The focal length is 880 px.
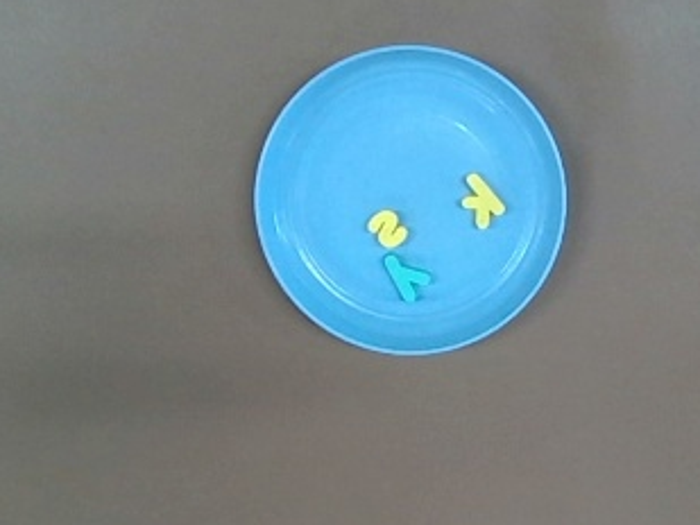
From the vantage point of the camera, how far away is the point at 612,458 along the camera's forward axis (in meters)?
0.608

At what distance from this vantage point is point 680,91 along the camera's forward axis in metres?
0.554

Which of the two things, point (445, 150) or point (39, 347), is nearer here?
point (445, 150)

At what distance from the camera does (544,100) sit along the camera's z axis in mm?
562

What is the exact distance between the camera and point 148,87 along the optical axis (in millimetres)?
580

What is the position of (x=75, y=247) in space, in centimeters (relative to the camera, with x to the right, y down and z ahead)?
(-18.3, -0.9, 60.6)

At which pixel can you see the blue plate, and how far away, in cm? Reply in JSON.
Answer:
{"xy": [350, 143], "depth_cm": 57.0}

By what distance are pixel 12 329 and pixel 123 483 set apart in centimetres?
13.3

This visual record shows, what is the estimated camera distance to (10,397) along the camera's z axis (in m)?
0.632

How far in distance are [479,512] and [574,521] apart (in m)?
0.070

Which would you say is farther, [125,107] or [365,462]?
[365,462]

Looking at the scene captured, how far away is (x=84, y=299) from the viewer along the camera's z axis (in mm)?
613

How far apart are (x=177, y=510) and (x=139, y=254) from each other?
0.189 metres

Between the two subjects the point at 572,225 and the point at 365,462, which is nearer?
the point at 572,225

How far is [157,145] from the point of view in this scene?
1.927ft

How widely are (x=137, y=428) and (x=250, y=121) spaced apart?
23.2 centimetres

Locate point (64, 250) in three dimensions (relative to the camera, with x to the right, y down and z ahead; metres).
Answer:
(-0.190, -0.008, 0.607)

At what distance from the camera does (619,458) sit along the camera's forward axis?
0.607m
